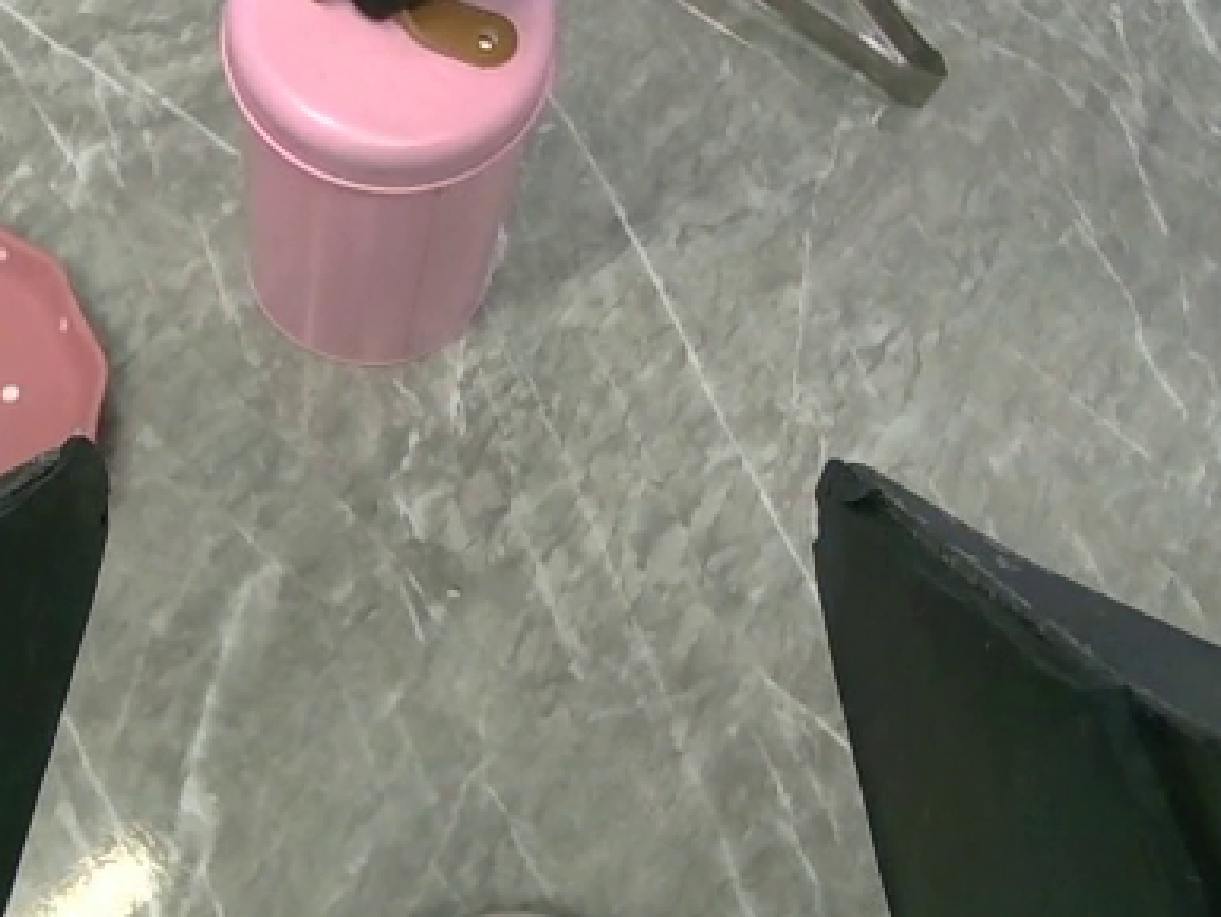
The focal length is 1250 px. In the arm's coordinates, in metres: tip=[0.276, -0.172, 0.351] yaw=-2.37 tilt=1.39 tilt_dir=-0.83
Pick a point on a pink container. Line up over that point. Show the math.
Pink container: at (378, 144)
Where the gripper would land: (349, 839)
Gap right in the picture ≈ -0.010 m (as if seen from straight overhead; perspective puts the point's pixel right of the landing spot)
Gap up in the picture ≈ 0.183 m
Picture right, in the arm's axes = (cos(yaw), sin(yaw)) = (cos(-2.37), sin(-2.37)) = (-0.717, -0.697)
Picture up, in the arm's axes = (-sin(yaw), cos(yaw)) = (0.697, -0.717)
Move = gap right × picture right + gap up × picture up = -0.010 × (-0.717, -0.697) + 0.183 × (0.697, -0.717) = (0.135, -0.124) m
New position = tip + move = (0.276, -0.172) + (0.135, -0.124) = (0.411, -0.296) m
Distance to move = √(0.135² + (-0.124)²) = 0.183 m
Lined up before moving (within 0.02 m)? 0.183 ≥ 0.02, so no
